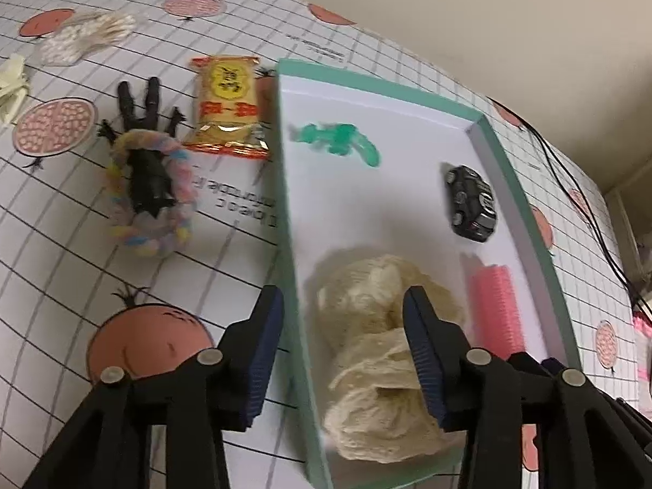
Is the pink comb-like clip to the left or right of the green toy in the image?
Right.
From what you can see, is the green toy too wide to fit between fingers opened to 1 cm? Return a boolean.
True
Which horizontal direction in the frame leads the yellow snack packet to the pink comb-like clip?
Right.
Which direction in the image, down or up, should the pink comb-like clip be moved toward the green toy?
Up.
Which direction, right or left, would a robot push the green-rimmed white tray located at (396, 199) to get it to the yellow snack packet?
Left.
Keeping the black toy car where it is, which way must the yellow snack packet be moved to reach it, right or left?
Right.
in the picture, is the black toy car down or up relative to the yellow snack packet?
Down.
